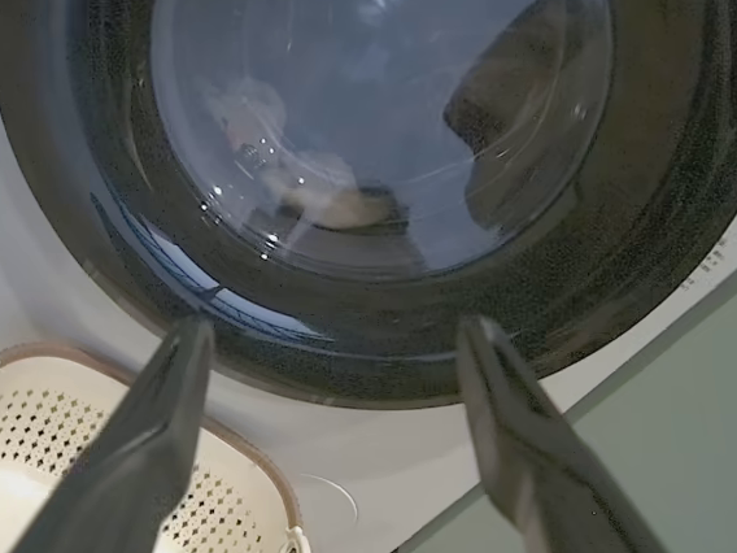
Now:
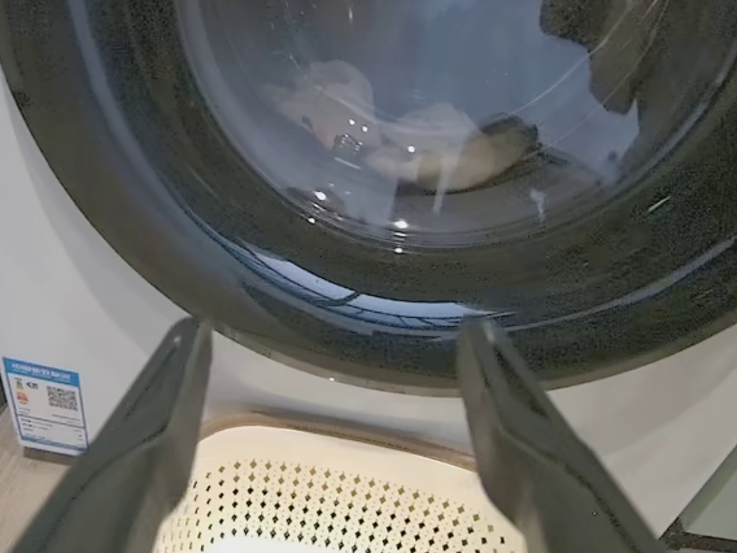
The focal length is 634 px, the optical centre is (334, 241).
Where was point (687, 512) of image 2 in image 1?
[404, 546]
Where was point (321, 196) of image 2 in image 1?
[217, 190]
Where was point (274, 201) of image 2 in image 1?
[176, 177]
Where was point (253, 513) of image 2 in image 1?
[41, 443]
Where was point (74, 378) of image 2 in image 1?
out of view
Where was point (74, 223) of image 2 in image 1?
out of view
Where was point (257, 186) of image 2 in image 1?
[163, 158]
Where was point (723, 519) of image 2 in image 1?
out of view
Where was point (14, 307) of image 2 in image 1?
out of view
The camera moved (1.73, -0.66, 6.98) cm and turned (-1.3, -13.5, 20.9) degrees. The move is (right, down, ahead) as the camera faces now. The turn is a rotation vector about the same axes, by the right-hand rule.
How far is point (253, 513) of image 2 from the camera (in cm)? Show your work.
In image 1: (41, 443)
Lens distortion: small
With the camera's turn undone = (41, 443) rotated by (1.3, 13.5, -20.9) degrees = (286, 475)
Parallax in y = 475 − 513 = -38 px
Pixels from centre = 475 − 241 = 234 px
Depth = (focal length × move down − pixels from centre × move ahead) ÷ parallax = (634 × (-0.66) − 234 × 6.98) ÷ (-38) = (-418.44 − 1633.32) ÷ (-38) = -2051.76 ÷ (-38) = 54.0 cm
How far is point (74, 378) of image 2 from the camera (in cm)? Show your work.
In image 1: out of view, so can't triangulate
Estimated depth ≈ 50.5 cm
